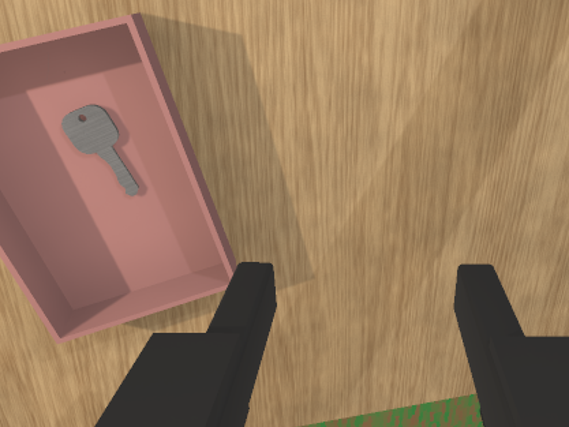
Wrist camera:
the tray at <66, 191> camera depth: 30.2 centimetres
depth of the key at <98, 141>: 28.9 centimetres
the point at <551, 135> range from camera: 32.7 centimetres
depth to the point at <509, 72>: 30.5 centimetres
